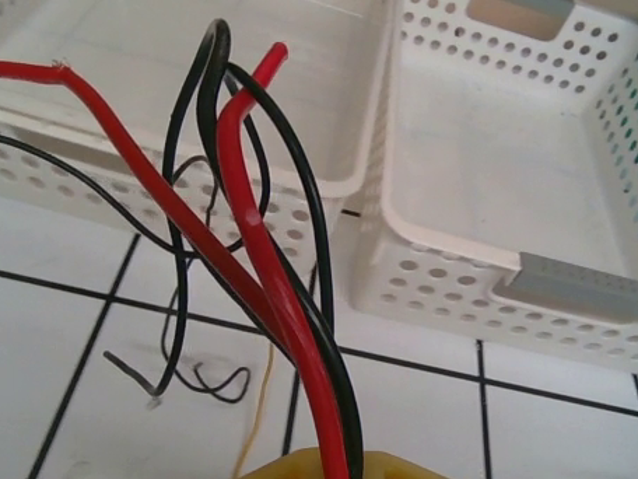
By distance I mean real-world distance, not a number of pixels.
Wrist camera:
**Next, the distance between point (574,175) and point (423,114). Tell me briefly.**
Just about 127 mm.

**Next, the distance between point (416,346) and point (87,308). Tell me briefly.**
Just about 170 mm.

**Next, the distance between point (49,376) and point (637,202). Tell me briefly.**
Just about 380 mm.

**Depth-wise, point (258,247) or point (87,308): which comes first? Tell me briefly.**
Going with point (258,247).

